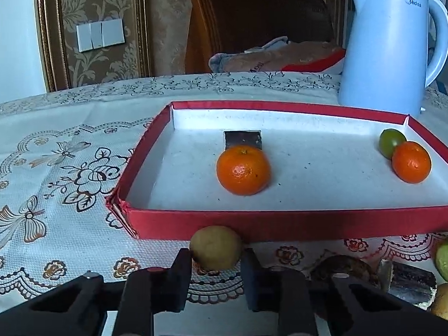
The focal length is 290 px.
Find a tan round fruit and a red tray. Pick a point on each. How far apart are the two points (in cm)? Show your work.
Tan round fruit: at (216, 248), depth ≈ 15.3 cm
Red tray: at (296, 224), depth ≈ 17.8 cm
Gap in the image plane ≈ 5.2 cm
Depth gap = 17.8 − 15.3 = 2.5 cm
Straight-line distance = √(gap in the image plane² + depth gap²) = √(5.2² + 2.5²) = 5.8 cm
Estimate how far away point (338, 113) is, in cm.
32.5
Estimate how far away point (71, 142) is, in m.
0.324
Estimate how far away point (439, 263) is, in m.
0.153
